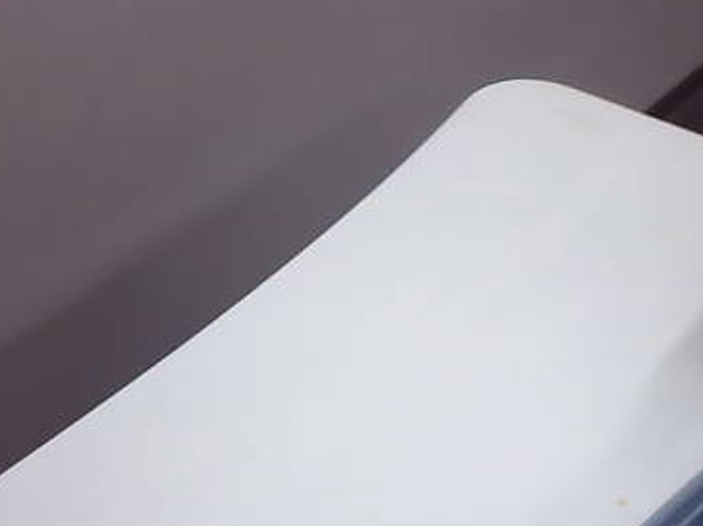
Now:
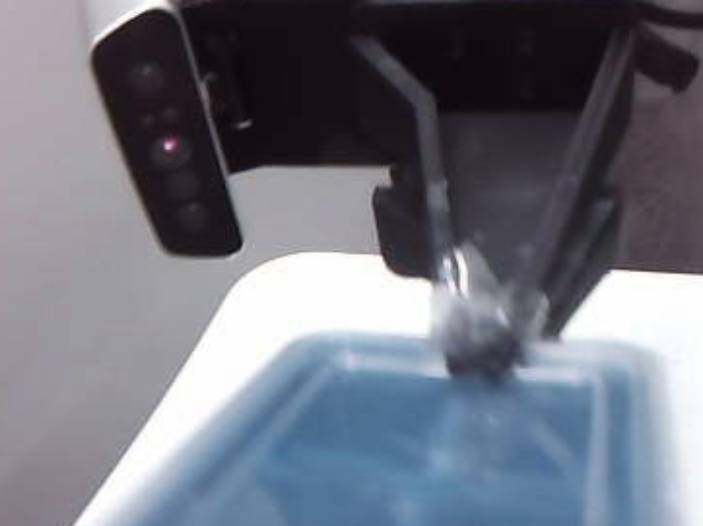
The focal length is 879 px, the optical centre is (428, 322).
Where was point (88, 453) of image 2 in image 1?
[252, 215]
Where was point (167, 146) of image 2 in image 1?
moved
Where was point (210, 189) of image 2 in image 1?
moved
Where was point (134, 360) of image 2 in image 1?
[318, 142]
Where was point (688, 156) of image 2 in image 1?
out of view
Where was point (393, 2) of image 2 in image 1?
moved
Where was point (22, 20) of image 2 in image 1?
out of view
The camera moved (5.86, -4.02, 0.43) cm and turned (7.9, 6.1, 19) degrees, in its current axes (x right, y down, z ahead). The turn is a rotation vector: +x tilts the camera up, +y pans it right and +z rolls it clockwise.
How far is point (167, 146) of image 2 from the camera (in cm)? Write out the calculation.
Match in image 1: it moved, so can't triangulate
Depth ≈ 21.5 cm
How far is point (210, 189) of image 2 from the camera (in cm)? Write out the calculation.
Match in image 1: it moved, so can't triangulate
Depth ≈ 22.1 cm
